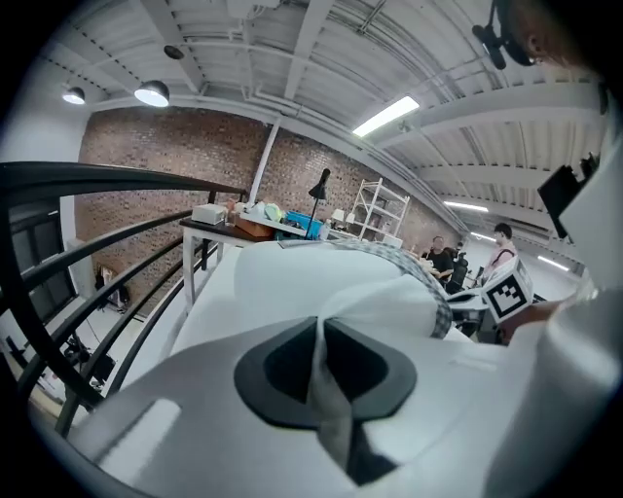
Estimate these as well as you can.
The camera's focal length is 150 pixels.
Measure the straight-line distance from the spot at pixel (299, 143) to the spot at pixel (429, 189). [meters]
About 3.436 meters.

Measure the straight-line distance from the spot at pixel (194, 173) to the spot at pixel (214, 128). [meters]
About 0.965 meters.

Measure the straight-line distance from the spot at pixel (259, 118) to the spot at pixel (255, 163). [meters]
About 0.949 meters.

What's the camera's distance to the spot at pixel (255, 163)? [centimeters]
Depth: 251.0 centimeters.

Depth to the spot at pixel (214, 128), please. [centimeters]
Somewhere near 206.6 centimeters.

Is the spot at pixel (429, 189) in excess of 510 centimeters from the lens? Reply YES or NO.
NO

